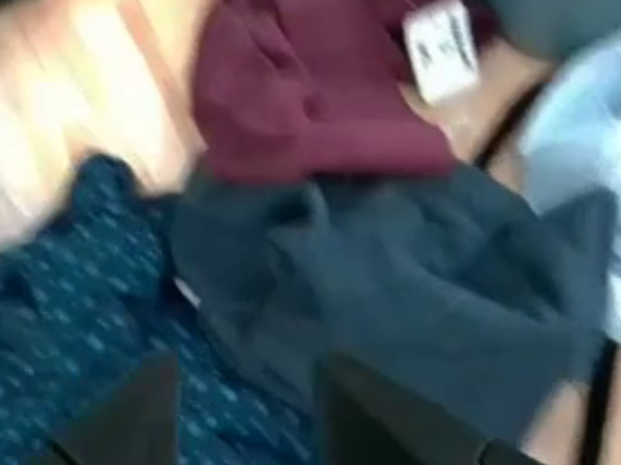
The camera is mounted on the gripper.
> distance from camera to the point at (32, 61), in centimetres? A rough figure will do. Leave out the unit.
49
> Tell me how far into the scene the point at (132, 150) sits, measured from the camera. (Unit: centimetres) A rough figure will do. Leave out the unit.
46
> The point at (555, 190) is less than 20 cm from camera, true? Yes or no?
no
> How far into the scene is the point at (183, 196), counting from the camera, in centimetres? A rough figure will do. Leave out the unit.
39
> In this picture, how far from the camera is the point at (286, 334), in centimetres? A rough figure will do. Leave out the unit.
34
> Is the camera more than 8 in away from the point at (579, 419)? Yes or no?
yes
